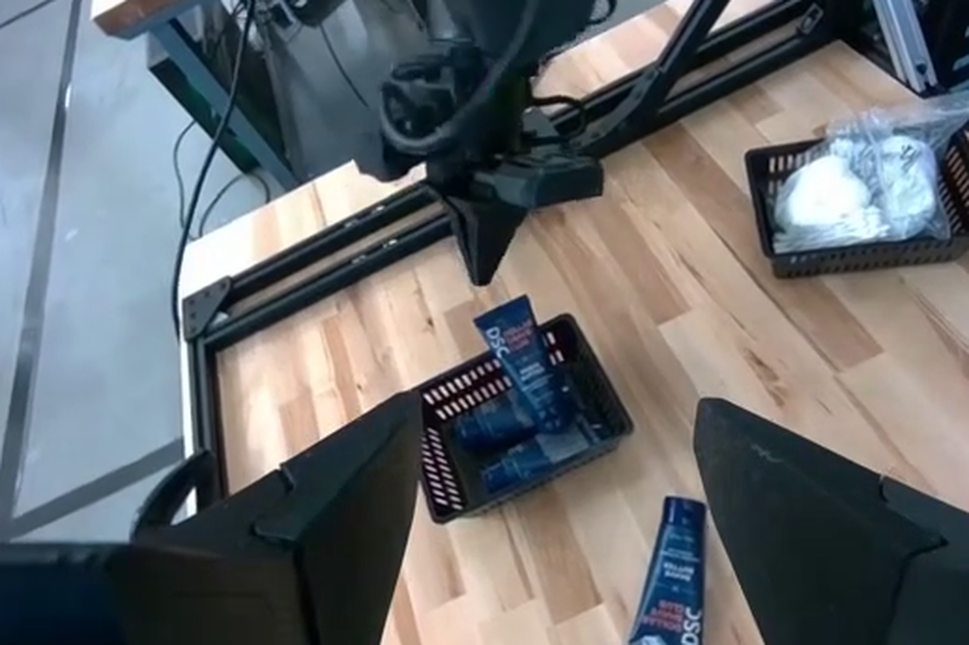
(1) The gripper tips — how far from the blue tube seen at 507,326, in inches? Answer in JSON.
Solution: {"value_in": 13.2}
